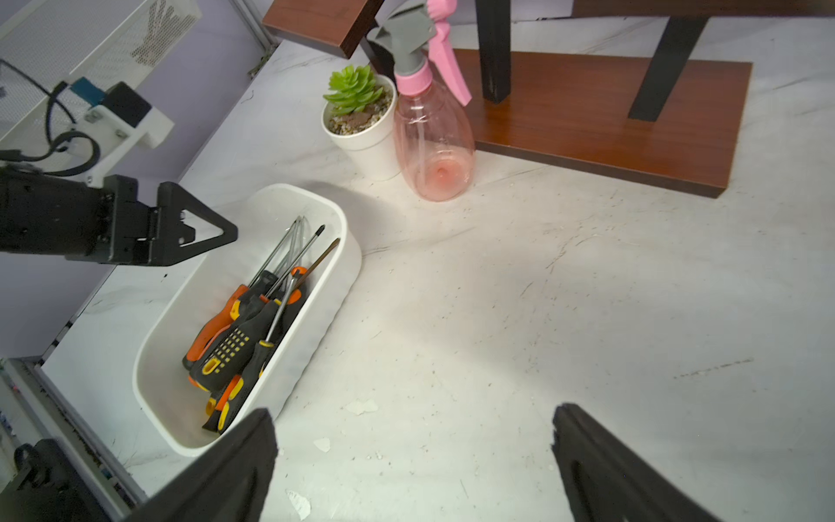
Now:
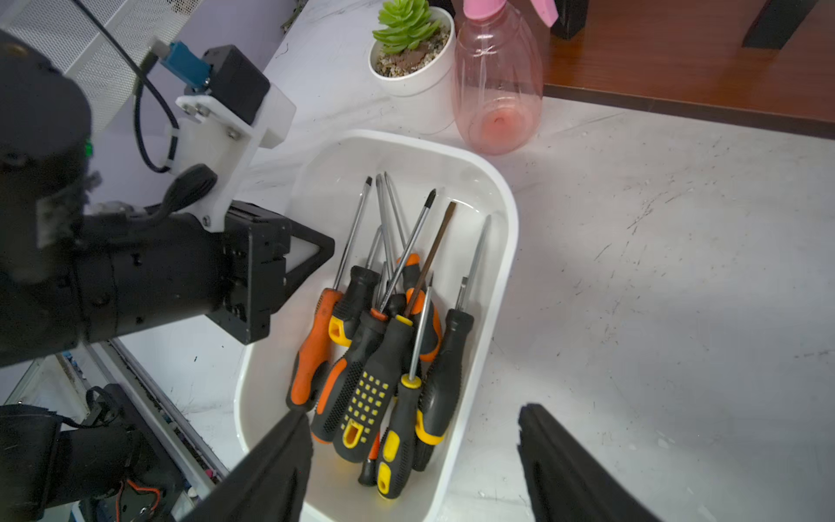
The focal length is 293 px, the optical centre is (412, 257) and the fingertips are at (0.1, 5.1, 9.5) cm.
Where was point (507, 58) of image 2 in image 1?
[437, 125]
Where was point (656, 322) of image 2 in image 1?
[568, 352]
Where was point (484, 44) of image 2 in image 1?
[417, 113]
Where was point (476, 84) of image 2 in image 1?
[416, 142]
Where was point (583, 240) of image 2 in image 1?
[511, 278]
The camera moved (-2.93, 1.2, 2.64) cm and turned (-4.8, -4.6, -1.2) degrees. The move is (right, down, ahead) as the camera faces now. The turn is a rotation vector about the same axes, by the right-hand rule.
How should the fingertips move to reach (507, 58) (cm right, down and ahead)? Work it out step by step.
Same point in image 1: (437, 125)
Lens distortion: small
With the camera's turn undone = (437, 125) rotated by (4.8, 4.6, 1.2) degrees = (466, 93)
Parallax in x = 466 − 507 = -41 px
Pixels from centre = 466 − 412 = 54 px
Depth = (focal length × move right − pixels from centre × move ahead) ÷ parallax = (293 × (-2.93) − 54 × 2.64) ÷ (-41) = (-858.49 − 142.56) ÷ (-41) = -1001.05 ÷ (-41) = 24.4 cm
Right of the camera ≈ 7.9 cm
Down from the camera ≈ -15.4 cm
Offset = (right, down, depth) − fingertips = (7.9, -15.4, 24.4) − (0.1, 5.1, 9.5) = (7.8, -20.5, 14.9) cm
Is that point where the fingertips would close? no
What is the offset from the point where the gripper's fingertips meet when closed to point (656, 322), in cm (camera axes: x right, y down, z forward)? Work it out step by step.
Same point in image 1: (568, 352)
Lens distortion: small
With the camera's turn undone = (568, 352) rotated by (4.8, 4.6, 1.2) degrees = (593, 333)
Parallax in x = 593 − 656 = -63 px
Pixels from centre = 593 − 412 = 181 px
Depth = (focal length × move right − pixels from centre × move ahead) ÷ parallax = (293 × (-2.93) − 181 × 2.64) ÷ (-63) = (-858.49 − 477.84) ÷ (-63) = -1336.33 ÷ (-63) = 21.2 cm
Right of the camera ≈ 17.6 cm
Down from the camera ≈ 4.5 cm
Offset = (right, down, depth) − fingertips = (17.6, 4.5, 21.2) − (0.1, 5.1, 9.5) = (17.5, -0.6, 11.7) cm
Is that point where the fingertips would close? no
